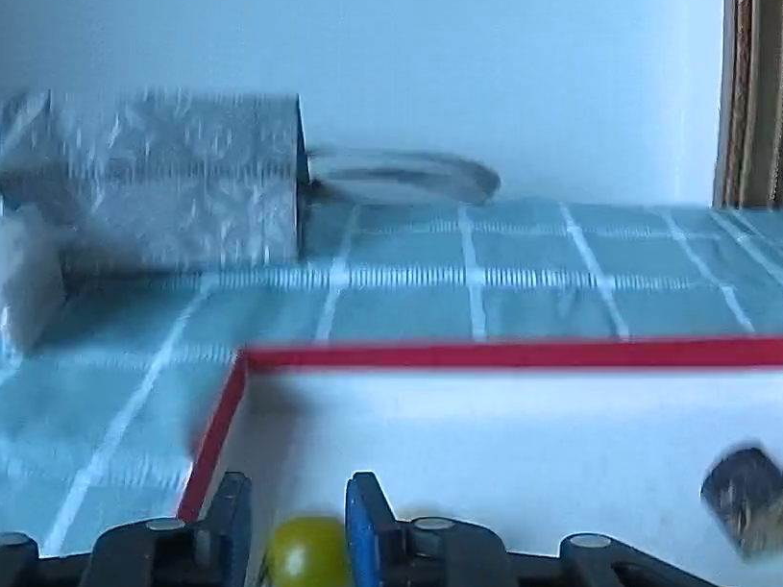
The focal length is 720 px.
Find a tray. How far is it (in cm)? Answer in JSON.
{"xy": [543, 443], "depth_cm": 30.4}
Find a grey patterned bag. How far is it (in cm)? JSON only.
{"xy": [142, 183], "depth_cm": 49.0}
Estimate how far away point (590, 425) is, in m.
0.31
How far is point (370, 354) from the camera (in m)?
0.34
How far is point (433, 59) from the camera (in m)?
0.71
